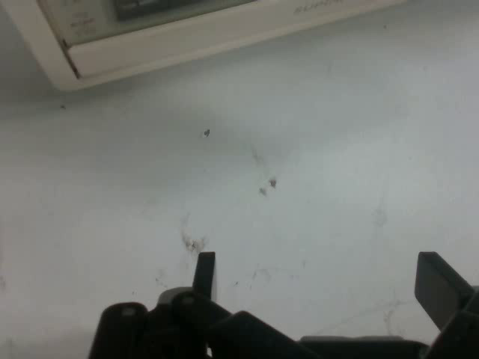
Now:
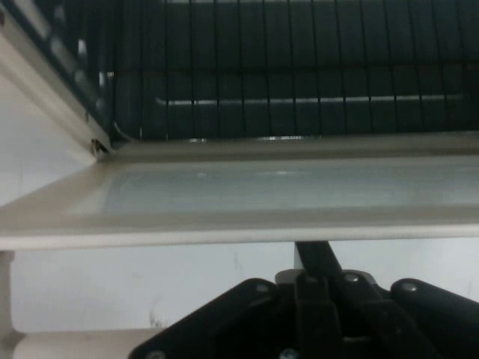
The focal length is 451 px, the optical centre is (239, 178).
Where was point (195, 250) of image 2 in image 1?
[210, 155]
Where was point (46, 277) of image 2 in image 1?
[50, 231]
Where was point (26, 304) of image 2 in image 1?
[35, 267]
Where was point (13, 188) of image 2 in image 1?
out of view
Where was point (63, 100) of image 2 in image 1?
out of view
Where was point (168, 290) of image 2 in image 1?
[194, 205]
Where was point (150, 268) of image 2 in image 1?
[167, 187]
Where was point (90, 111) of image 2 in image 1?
out of view
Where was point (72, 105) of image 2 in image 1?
out of view
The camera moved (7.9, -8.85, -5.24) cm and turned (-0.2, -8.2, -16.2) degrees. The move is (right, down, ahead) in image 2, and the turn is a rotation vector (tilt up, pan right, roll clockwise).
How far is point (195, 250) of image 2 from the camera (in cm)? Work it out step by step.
In image 1: (210, 155)
Lens distortion: small
Without the rotation = (210, 155) rotated by (0.2, 8.2, 16.2) degrees = (282, 155)
Disparity in y = 155 - 250 = -95 px
Pixels from centre = 155 - 178 = -23 px
Depth = (focal length · move down - pixels from centre · move ahead) / disparity = (451 · (-8.85) - (-23) · (-5.24)) / (-95) = (-3991.35 - 120.52) / (-95) = -4111.87 / (-95) = 43.3 cm
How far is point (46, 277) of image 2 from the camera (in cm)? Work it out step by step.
In image 1: (50, 231)
Lens distortion: small
Without the rotation = (50, 231) rotated by (0.2, 8.2, 16.2) degrees = (115, 184)
Disparity in y = 184 - 277 = -93 px
Pixels from centre = 184 - 178 = 6 px
Depth = (focal length · move down - pixels from centre · move ahead) / disparity = (451 · (-8.85) - 6 · (-5.24)) / (-93) = (-3991.35 - (-31.44)) / (-93) = -3959.91 / (-93) = 42.6 cm
